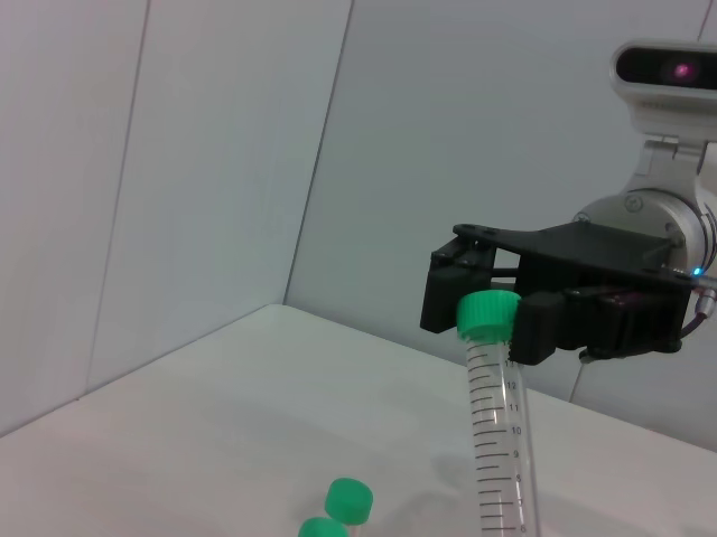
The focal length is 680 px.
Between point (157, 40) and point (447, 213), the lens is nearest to point (157, 40).
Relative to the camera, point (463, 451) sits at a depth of 62 cm.
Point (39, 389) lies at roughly 50 cm from the camera.
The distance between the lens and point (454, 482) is 56 cm.
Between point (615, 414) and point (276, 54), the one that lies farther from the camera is point (615, 414).
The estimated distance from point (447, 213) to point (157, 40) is 43 cm.
